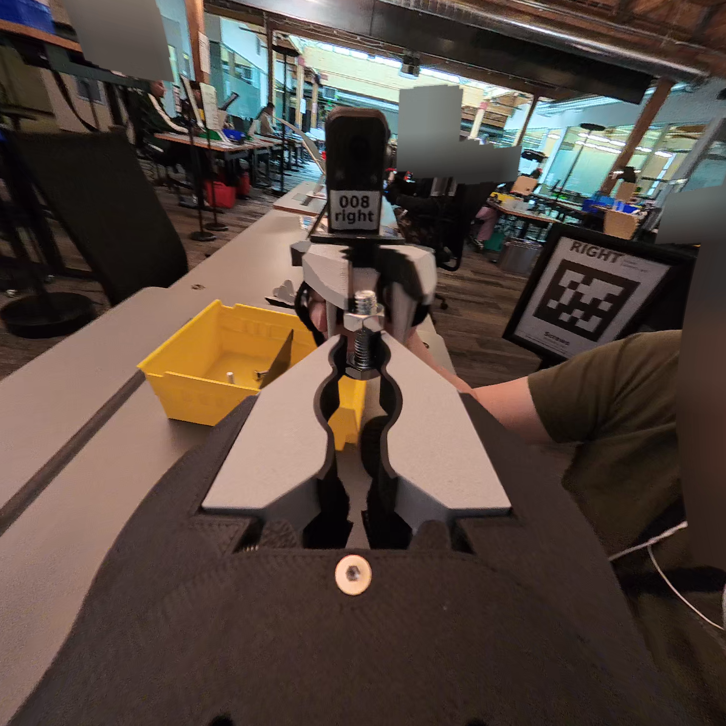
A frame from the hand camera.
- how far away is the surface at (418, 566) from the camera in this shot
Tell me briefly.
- 5.1cm, roughly.
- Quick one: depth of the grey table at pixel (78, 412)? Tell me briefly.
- I'd estimate 43.1cm.
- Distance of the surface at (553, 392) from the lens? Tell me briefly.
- About 40.3cm from the camera.
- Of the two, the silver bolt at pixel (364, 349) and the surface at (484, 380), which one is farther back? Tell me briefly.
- The surface at (484, 380), I'd say.
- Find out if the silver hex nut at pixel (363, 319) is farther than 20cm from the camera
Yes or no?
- no
